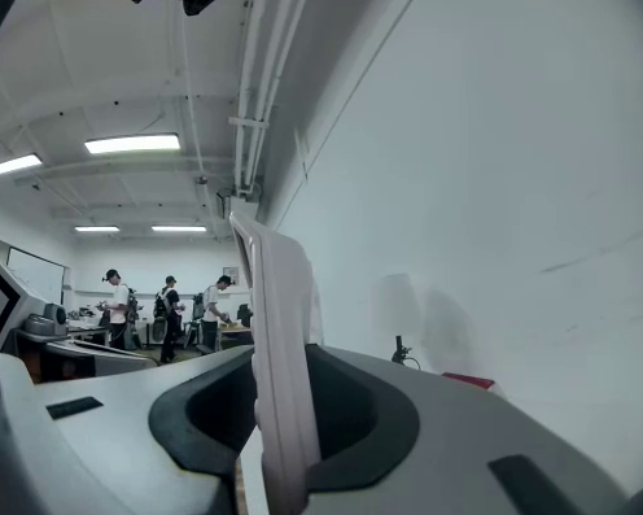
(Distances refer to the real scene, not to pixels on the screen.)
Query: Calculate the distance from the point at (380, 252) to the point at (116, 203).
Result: 533.4 cm
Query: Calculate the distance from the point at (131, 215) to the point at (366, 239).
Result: 534.9 cm
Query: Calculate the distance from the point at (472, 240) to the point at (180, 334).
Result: 544.8 cm
